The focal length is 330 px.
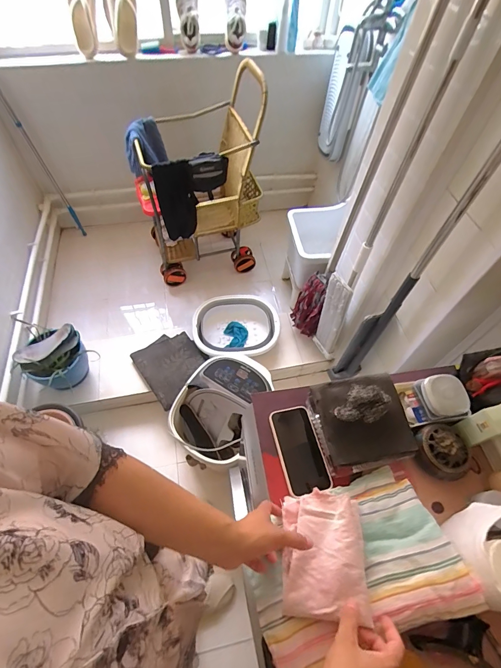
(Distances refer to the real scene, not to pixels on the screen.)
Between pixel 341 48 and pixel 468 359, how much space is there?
1.237m

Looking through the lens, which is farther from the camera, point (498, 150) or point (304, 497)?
point (498, 150)

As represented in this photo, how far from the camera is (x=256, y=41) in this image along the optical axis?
3.514ft

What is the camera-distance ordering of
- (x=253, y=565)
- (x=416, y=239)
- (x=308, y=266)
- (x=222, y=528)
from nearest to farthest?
(x=222, y=528) → (x=253, y=565) → (x=416, y=239) → (x=308, y=266)

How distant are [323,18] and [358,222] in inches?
33.54

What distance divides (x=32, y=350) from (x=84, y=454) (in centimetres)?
109.8

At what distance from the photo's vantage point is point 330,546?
45.2 cm

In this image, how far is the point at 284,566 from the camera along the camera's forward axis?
457mm

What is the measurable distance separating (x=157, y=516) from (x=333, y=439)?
0.299m

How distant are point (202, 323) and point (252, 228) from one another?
2.569 ft

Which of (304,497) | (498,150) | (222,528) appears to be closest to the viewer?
(222,528)

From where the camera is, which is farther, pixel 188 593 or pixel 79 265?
pixel 79 265

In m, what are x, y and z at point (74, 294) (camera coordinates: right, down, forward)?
(-0.875, -0.197, 1.664)

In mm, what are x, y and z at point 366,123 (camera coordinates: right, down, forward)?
(453, -824, 1308)

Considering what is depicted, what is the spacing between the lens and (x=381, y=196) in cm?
96.3

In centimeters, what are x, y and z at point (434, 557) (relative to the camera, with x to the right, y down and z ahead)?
(24.5, 29.8, 44.5)

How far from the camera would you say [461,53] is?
610 mm

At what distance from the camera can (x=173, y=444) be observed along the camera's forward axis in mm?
1222

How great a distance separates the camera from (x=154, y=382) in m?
1.365

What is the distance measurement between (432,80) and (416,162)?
0.509 feet

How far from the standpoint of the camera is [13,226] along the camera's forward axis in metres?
1.342

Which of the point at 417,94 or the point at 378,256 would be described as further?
the point at 378,256

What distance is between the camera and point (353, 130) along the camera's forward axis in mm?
1363
